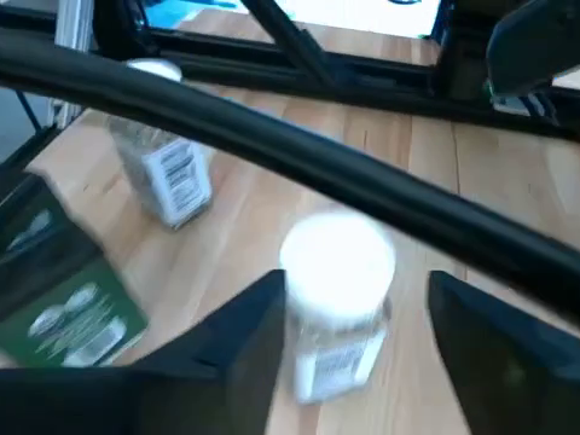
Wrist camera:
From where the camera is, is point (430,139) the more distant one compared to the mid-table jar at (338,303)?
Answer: yes
